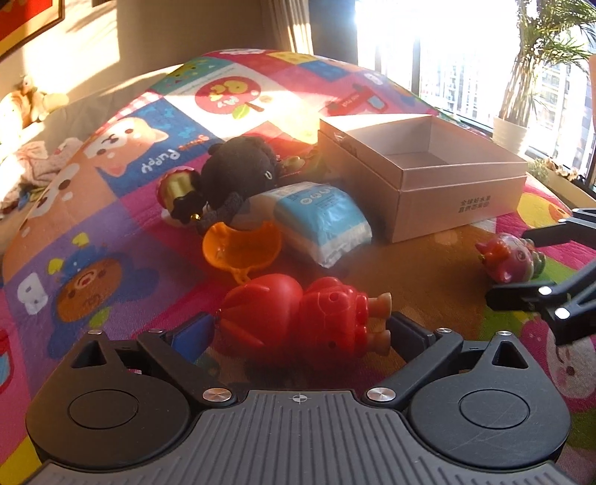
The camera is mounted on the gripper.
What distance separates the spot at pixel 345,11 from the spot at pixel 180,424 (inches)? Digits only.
56.5

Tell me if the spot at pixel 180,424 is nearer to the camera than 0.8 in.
no

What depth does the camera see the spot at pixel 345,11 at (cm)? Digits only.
92.3

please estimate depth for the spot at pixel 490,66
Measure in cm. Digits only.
171.4

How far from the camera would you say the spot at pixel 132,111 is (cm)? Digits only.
40.9

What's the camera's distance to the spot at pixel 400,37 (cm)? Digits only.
229.9

